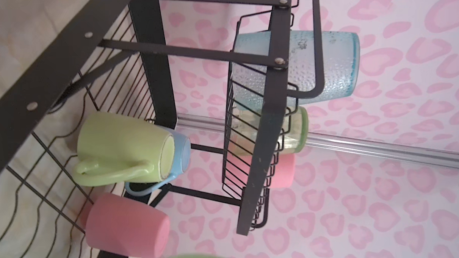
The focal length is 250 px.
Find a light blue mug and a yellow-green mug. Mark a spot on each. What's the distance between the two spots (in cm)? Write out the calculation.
Light blue mug: at (183, 146), depth ≈ 40.6 cm
Yellow-green mug: at (124, 147), depth ≈ 30.2 cm
Offset in the image plane ≈ 6.5 cm
Depth offset = 40.6 − 30.2 = 10.4 cm
Total distance = √(offset in the image plane² + depth offset²) = √(6.5² + 10.4²) = 12.3 cm
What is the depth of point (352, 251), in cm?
68.1
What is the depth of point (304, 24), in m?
0.46
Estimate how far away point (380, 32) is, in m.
0.44
